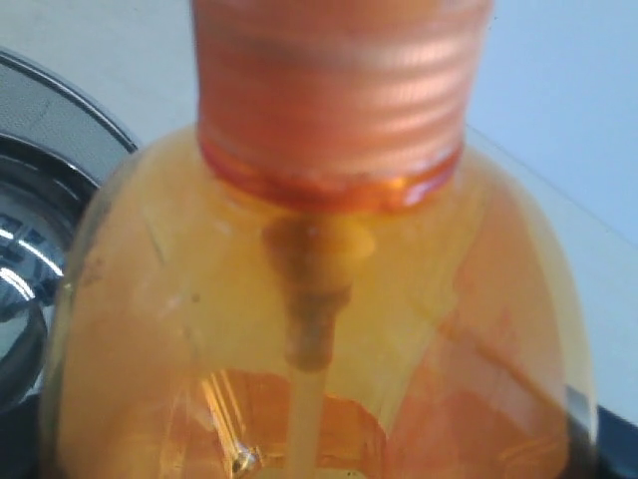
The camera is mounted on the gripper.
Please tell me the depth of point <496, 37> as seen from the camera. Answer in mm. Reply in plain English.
It's 464 mm away.
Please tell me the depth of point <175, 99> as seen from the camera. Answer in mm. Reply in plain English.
It's 359 mm away.
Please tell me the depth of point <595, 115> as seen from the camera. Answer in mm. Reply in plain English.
It's 491 mm away.
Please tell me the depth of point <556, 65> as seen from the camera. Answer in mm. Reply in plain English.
It's 467 mm away.
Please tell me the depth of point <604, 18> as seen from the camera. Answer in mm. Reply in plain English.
It's 426 mm away.
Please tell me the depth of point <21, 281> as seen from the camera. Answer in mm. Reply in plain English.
It's 218 mm away.
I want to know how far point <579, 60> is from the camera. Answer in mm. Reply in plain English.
Looks like 457 mm.
